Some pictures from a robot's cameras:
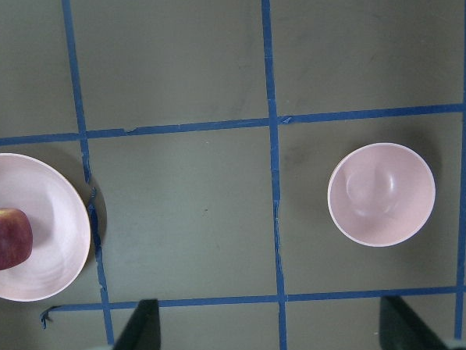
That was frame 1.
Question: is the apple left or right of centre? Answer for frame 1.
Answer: left

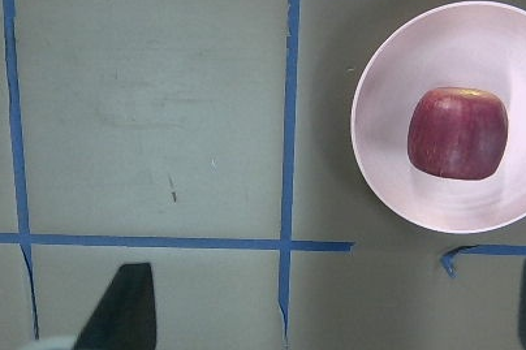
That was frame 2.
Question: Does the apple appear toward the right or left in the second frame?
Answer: right

